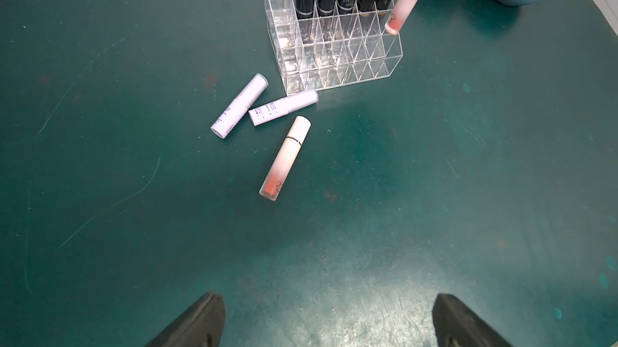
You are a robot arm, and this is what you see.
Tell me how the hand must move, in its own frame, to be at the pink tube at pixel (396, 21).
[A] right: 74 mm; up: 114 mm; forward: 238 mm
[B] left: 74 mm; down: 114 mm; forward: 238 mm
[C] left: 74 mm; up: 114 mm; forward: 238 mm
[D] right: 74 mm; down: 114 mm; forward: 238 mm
A
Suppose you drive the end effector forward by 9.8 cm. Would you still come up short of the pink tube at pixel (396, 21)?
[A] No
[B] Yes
B
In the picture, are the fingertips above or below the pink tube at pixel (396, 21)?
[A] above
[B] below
B
